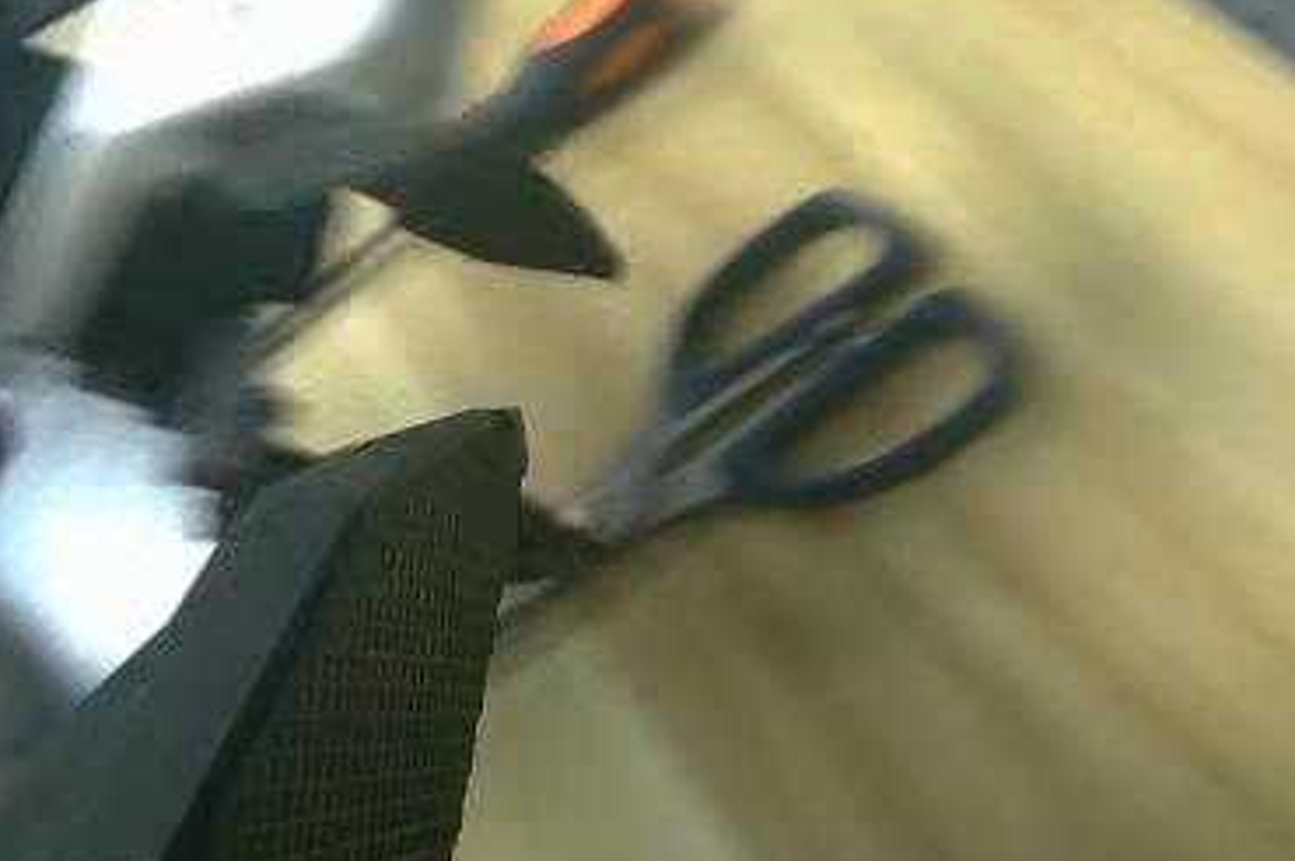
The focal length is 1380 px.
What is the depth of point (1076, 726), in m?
0.291
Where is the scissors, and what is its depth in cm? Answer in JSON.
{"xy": [733, 414], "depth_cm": 34.5}
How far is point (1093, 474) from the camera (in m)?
0.321
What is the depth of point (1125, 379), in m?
0.332
